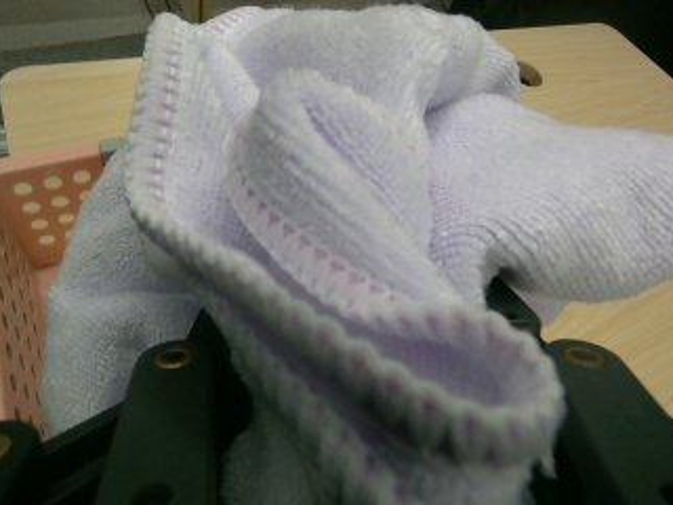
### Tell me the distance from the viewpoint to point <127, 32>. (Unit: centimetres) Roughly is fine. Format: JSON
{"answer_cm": 138}

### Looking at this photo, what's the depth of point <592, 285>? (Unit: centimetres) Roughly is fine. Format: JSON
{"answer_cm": 9}

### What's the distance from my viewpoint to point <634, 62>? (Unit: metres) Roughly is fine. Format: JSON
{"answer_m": 0.66}

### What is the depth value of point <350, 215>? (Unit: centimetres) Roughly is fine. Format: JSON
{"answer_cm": 7}

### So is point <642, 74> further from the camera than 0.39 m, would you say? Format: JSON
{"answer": true}

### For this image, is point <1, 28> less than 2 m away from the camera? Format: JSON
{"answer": true}

